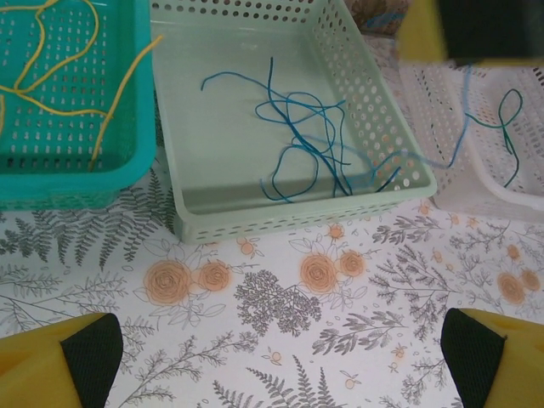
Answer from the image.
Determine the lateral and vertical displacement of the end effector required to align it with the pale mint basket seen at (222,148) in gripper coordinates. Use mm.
Left by 62 mm / down by 33 mm
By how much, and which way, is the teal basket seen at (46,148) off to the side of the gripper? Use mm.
Left by 220 mm
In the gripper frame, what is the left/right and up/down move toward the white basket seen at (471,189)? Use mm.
Right by 208 mm / down by 67 mm
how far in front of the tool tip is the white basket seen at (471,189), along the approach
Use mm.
About 256 mm
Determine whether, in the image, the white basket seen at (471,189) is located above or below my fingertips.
Above
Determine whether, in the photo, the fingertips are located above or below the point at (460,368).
Above
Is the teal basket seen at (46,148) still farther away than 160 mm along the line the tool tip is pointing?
Yes
